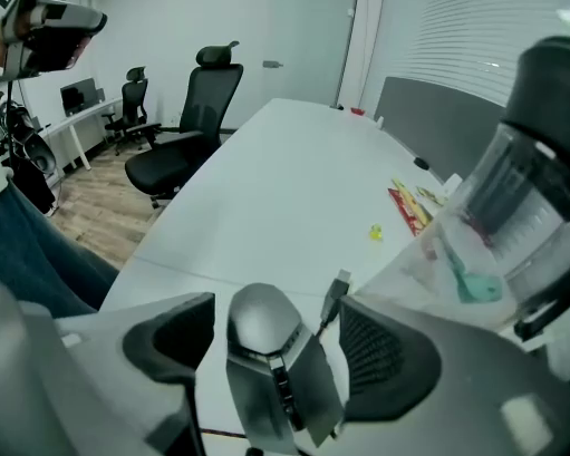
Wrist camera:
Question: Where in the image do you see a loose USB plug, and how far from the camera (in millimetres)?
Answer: (338,292), 147 millimetres

